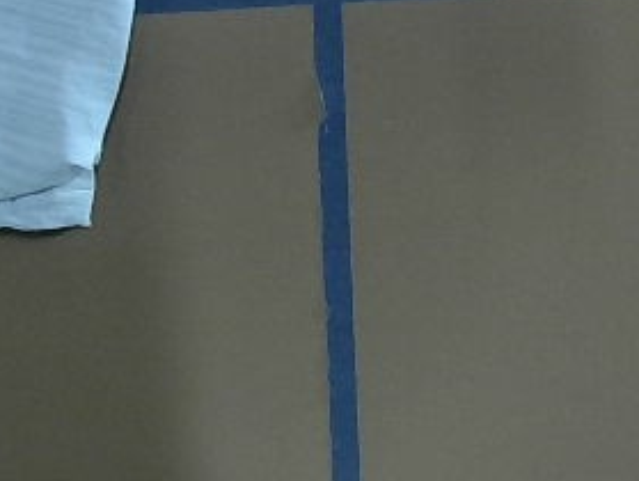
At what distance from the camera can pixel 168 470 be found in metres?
0.372

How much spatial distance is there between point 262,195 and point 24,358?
0.103 metres

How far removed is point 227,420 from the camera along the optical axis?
0.371 m

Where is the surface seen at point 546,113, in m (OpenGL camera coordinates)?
(0.078, 0.043, -0.371)

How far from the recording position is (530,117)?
37.1 centimetres

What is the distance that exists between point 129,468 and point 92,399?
1.10 inches

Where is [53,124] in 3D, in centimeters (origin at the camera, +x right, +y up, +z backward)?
(-9.1, 4.0, -36.4)

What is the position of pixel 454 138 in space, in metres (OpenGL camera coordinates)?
(0.046, 0.035, -0.371)

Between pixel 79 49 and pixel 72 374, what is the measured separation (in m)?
0.113

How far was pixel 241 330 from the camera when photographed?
1.218 feet

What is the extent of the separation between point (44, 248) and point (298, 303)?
9.2cm

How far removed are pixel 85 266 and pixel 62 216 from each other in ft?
0.065

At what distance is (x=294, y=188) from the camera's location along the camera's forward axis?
37.1 cm

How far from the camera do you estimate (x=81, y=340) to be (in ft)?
1.220

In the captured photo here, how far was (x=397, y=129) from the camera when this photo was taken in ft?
1.217

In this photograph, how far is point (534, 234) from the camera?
14.62 inches

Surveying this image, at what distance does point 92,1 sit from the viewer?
36.5 cm

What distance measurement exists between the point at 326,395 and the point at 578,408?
0.088m
